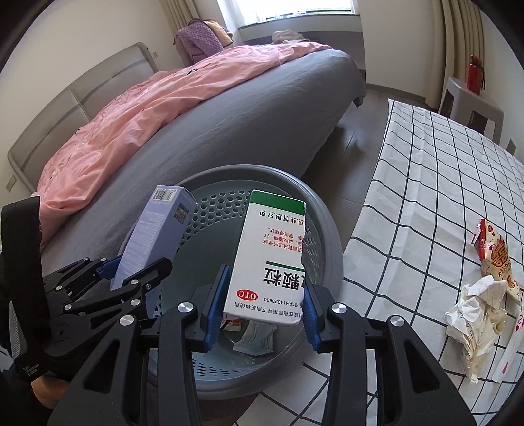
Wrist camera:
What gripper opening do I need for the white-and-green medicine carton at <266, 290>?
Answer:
34 millimetres
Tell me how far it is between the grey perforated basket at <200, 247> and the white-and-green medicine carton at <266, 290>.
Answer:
264 millimetres
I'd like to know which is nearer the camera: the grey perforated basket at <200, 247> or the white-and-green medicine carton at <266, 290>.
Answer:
The white-and-green medicine carton
